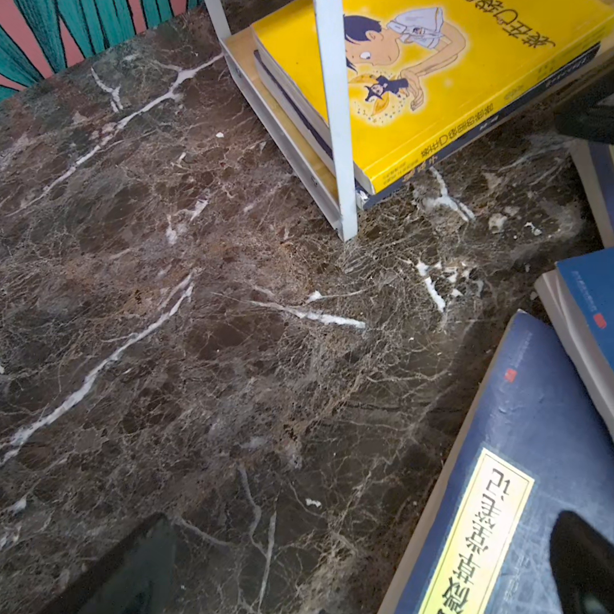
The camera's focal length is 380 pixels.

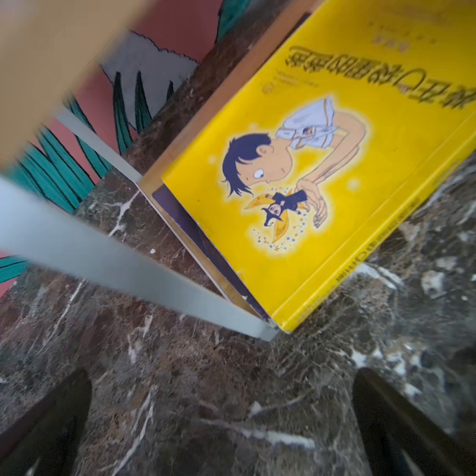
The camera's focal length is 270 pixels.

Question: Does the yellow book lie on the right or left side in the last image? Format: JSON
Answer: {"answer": "right"}

